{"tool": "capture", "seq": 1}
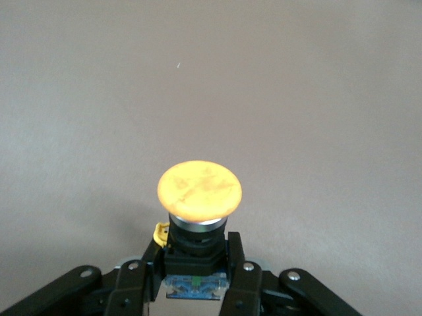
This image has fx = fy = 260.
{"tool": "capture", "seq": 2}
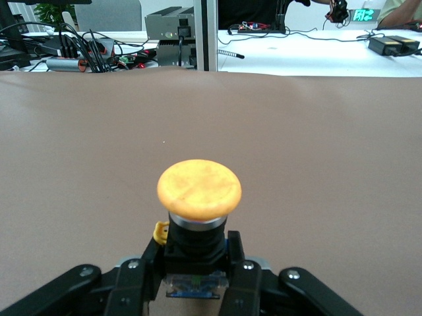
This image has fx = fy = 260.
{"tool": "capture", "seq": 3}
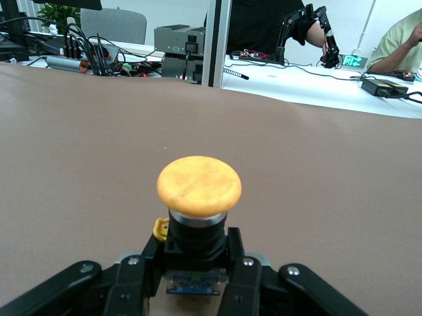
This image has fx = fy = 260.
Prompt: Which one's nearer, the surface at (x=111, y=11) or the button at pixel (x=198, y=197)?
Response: The button at pixel (x=198, y=197)

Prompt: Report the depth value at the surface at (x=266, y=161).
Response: Roughly 12.7 inches

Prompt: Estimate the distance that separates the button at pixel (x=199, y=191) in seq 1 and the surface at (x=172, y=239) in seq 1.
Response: Roughly 1.3 inches

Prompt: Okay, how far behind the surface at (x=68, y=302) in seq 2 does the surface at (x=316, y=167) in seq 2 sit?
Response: Roughly 7.2 inches

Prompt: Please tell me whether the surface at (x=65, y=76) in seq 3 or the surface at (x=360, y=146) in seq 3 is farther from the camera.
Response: The surface at (x=65, y=76) in seq 3

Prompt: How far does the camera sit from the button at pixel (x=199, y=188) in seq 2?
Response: Roughly 4.2 inches

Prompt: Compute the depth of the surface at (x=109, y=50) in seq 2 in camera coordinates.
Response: Roughly 24.4 inches

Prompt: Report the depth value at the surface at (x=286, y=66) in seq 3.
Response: Roughly 41.3 inches

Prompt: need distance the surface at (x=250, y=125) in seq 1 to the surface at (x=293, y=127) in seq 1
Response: Roughly 2.0 inches

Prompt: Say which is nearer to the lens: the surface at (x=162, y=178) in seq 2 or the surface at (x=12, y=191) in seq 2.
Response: The surface at (x=162, y=178) in seq 2

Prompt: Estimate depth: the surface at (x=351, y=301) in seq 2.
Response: Roughly 6.3 inches

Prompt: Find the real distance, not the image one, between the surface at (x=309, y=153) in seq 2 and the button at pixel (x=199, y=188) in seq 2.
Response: Roughly 9.0 inches

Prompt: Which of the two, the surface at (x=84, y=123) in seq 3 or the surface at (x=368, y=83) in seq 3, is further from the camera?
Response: The surface at (x=368, y=83) in seq 3

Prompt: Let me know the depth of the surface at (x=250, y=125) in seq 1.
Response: Roughly 11.1 inches

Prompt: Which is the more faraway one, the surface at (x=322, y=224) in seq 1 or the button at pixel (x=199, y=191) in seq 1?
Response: The surface at (x=322, y=224) in seq 1

